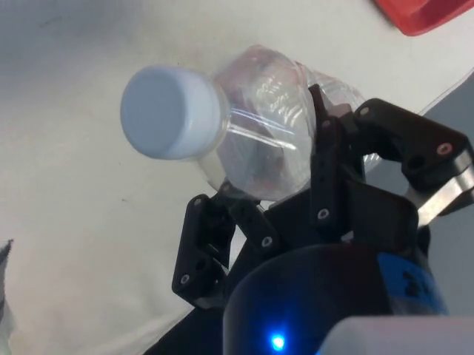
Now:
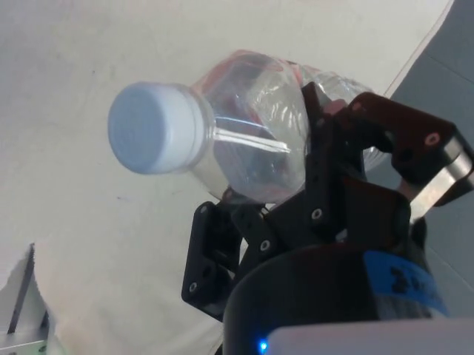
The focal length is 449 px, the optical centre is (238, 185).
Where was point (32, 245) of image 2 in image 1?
[11, 241]
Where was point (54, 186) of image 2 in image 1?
[62, 180]
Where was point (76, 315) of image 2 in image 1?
[26, 314]
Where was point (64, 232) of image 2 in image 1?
[51, 230]
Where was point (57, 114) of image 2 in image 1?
[101, 103]
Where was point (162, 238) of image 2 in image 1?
[146, 244]
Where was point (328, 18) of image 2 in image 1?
[390, 56]
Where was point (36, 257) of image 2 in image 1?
[9, 254]
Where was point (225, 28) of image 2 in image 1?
[304, 46]
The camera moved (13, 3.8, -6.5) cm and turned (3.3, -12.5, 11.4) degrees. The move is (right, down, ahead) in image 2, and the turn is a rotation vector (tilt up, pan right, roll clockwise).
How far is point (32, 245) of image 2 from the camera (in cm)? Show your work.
Match in image 1: (11, 241)
Lens distortion: small
Corrected for the turn = (11, 241) rotated by (-3.3, 12.5, -11.4) degrees = (138, 294)
Shift in x = 138 − 32 = 106 px
Pixels from centre = 138 − 238 = -100 px
Depth = (focal length × move right − pixels from centre × move ahead) / shift = (449 × 13 − (-100) × (-6.5)) / 106 = (5837 − 650) / 106 = 5187 / 106 = 48.9 cm
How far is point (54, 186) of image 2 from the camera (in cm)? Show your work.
Match in image 1: (62, 180)
Lens distortion: small
Corrected for the turn = (62, 180) rotated by (-3.3, 12.5, -11.4) degrees = (172, 229)
Shift in x = 172 − 54 = 118 px
Pixels from centre = 172 − 238 = -66 px
Depth = (focal length × move right − pixels from centre × move ahead) / shift = (449 × 13 − (-66) × (-6.5)) / 118 = (5837 − 429) / 118 = 5408 / 118 = 45.8 cm
